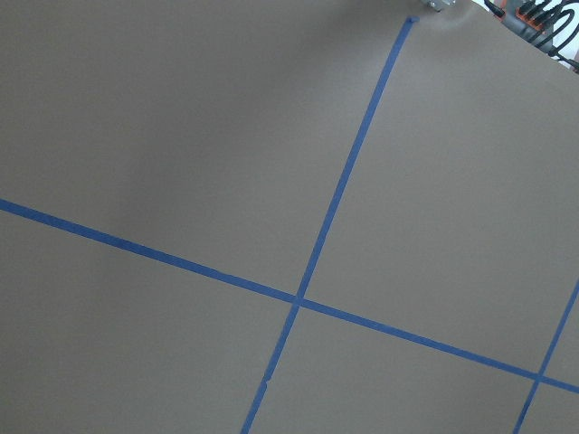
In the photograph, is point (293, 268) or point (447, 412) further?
point (447, 412)

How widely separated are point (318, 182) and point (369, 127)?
88mm

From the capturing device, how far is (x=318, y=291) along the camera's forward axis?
0.497 m

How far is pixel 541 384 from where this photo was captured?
0.610 metres

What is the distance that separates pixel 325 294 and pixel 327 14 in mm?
315

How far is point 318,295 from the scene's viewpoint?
0.498m

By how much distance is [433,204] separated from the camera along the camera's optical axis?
0.523m

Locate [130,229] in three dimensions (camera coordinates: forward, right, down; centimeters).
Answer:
(43.3, -16.4, 1.0)

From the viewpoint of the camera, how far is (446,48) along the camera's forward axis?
498mm

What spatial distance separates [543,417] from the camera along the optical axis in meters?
0.619

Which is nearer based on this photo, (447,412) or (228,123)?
(228,123)

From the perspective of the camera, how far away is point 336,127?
0.476 meters

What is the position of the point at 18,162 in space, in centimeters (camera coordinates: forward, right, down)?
(39.8, -25.7, -5.4)

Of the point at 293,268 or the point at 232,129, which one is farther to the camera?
the point at 293,268

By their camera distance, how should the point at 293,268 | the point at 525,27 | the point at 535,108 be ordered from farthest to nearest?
the point at 525,27, the point at 535,108, the point at 293,268

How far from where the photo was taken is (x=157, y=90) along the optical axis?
0.422m

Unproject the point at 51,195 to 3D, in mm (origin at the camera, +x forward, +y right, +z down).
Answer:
(409, -232, -23)

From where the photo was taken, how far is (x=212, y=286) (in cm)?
46.3

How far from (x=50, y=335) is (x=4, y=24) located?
0.300 m

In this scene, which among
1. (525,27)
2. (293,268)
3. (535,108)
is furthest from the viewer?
(525,27)

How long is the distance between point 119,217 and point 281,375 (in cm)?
25.8

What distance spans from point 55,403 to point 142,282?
0.504 feet

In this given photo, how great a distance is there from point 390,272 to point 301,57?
273mm
